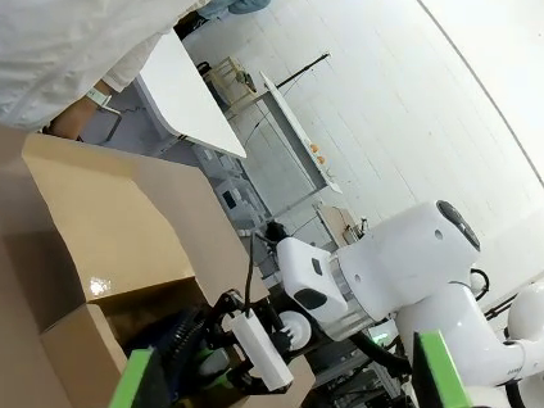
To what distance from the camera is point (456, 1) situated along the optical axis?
397.5 cm

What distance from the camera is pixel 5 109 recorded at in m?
0.57

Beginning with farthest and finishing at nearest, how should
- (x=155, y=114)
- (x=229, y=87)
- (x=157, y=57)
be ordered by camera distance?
(x=229, y=87), (x=157, y=57), (x=155, y=114)

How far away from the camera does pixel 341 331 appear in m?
0.47

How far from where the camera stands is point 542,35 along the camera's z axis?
145.77 inches

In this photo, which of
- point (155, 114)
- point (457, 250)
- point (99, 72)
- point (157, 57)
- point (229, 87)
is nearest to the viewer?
point (457, 250)

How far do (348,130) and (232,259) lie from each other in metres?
3.47

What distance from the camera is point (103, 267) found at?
0.46 m

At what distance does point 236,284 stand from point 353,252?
534mm

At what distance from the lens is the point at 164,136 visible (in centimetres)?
116.9

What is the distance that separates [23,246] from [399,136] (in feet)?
13.17

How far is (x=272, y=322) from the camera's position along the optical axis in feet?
1.39

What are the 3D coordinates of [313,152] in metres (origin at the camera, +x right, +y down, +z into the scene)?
(0.307, -0.385, 3.413)

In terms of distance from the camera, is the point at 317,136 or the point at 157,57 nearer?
the point at 157,57

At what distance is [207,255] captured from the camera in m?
0.91

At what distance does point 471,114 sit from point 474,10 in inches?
41.23

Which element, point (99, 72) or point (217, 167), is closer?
point (99, 72)

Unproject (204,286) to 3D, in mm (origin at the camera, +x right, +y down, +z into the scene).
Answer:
(-122, 149, 827)

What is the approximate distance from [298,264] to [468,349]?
0.687 ft

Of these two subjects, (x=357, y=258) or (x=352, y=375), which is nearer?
(x=357, y=258)

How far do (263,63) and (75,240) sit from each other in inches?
172.11

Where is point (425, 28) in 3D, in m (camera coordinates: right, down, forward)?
(1.457, -1.686, 4.077)

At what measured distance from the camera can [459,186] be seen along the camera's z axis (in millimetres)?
3999
